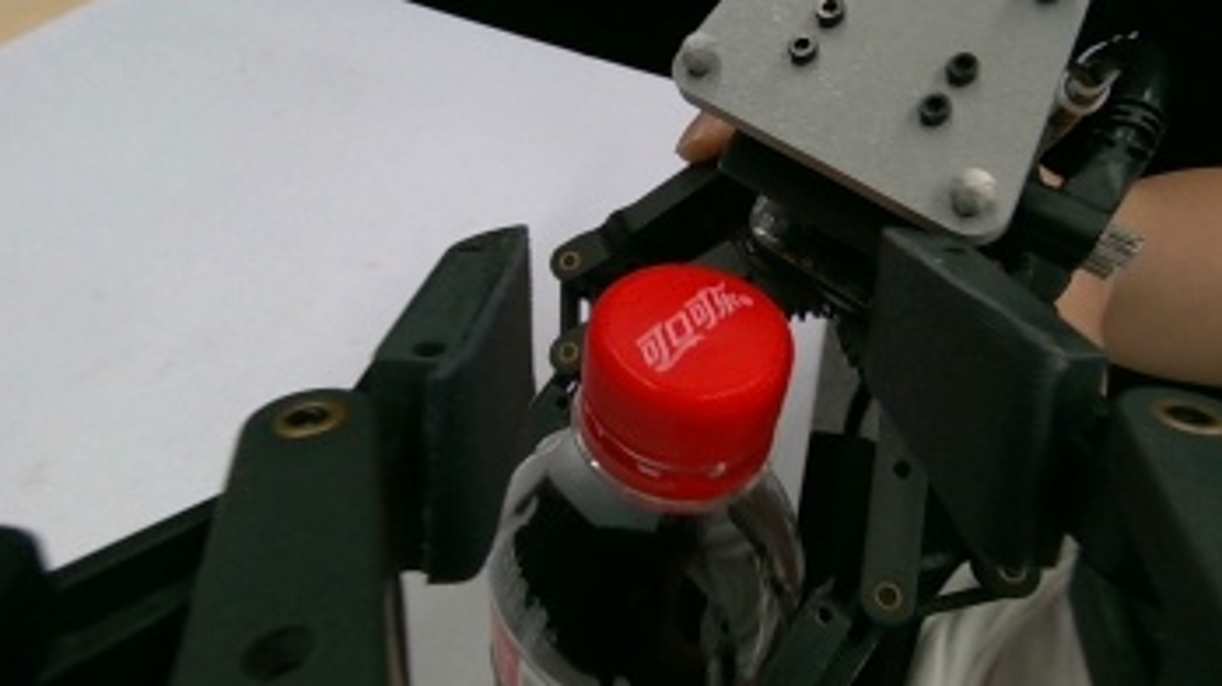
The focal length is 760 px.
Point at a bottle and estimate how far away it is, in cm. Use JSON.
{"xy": [646, 558], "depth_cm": 12.3}
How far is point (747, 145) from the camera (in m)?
0.141
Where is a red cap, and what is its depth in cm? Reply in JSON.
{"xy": [688, 344], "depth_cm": 10.9}
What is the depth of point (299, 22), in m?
0.500
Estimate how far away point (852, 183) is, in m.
0.121
